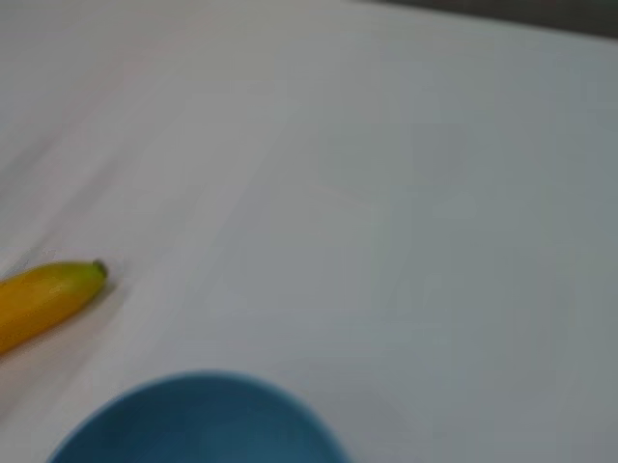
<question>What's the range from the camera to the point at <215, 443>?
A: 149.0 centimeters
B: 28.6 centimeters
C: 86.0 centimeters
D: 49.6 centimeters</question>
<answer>B</answer>
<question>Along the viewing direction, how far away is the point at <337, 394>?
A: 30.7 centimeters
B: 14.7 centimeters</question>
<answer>A</answer>
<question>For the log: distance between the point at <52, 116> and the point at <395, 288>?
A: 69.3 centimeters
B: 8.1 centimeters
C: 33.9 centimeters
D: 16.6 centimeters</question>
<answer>C</answer>
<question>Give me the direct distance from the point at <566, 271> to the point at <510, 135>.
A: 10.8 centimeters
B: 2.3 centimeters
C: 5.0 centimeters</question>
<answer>A</answer>
